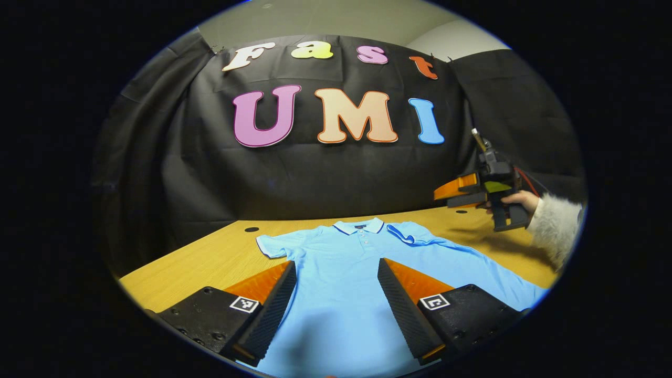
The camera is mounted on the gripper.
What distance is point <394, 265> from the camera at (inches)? 4.9in
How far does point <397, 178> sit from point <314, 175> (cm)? 34.2cm
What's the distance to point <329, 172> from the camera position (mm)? 655mm
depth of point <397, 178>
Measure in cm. 67.3cm
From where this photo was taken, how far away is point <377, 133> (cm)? 64.7cm
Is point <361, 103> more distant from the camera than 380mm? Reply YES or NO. YES
